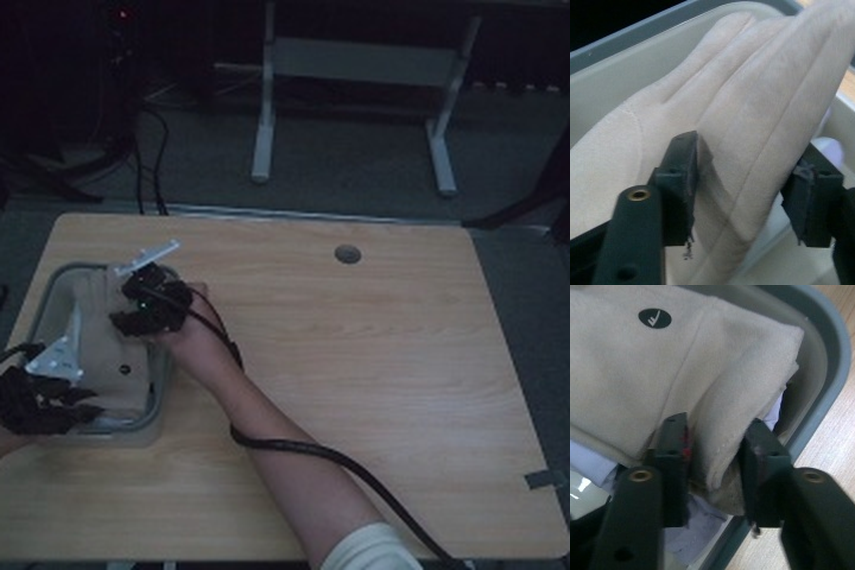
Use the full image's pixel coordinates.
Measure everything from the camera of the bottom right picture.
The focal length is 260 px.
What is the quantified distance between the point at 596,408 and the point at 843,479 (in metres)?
0.17

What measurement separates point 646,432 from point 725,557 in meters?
0.06

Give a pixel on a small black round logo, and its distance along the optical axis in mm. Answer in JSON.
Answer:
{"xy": [655, 316], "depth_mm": 114}

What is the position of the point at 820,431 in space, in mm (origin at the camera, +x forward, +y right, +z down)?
(193, 77, 3)

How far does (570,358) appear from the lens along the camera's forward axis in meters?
0.10

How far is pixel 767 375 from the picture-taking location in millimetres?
96

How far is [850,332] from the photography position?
21.4 cm

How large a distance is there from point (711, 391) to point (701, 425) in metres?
0.01

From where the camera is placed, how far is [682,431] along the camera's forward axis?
8.6 centimetres

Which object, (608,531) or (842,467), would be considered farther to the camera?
(842,467)

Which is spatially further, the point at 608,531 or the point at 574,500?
the point at 574,500

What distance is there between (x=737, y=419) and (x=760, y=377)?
1.9 centimetres

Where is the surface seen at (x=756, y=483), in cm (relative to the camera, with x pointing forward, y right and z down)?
(7.7, 1.3, 1.6)

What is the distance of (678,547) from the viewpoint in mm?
113

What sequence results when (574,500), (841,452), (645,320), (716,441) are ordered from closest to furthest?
(716,441) → (645,320) → (574,500) → (841,452)

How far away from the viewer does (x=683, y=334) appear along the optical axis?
0.11 m

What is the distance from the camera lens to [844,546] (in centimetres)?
4.9

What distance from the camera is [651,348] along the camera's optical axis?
0.11 m
